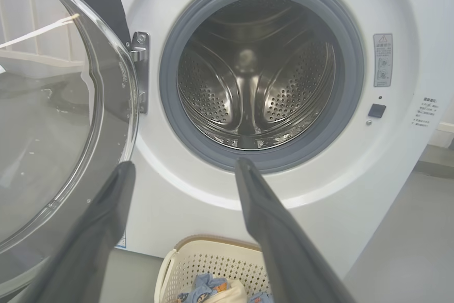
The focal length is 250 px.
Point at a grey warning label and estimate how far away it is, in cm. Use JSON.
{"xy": [383, 40], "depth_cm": 37.4}
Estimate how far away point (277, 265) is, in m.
0.066
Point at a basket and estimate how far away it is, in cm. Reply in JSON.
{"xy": [206, 254], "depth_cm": 57.1}
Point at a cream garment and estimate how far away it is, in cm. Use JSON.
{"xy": [234, 299], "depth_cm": 49.8}
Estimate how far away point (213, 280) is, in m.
0.570
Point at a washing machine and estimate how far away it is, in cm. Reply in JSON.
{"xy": [277, 33], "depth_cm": 68.5}
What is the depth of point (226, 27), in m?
0.695
